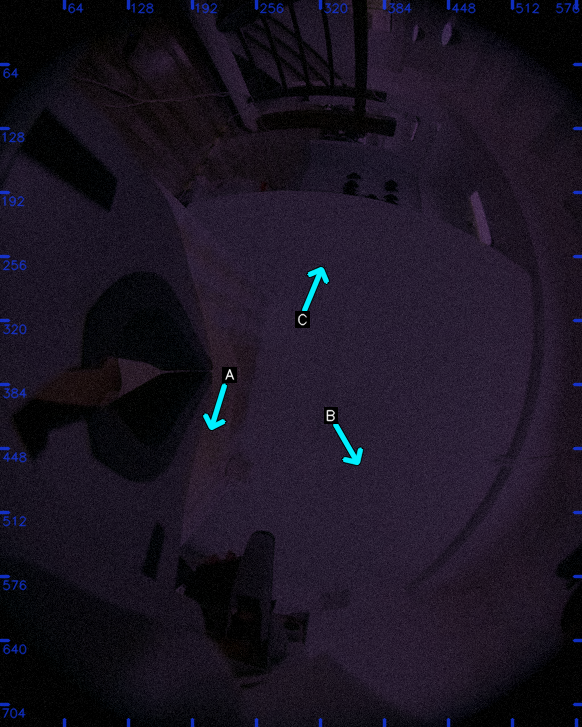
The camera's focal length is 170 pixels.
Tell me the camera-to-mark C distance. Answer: ~59.3 cm
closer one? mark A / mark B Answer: mark A
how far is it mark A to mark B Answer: ~54.7 cm
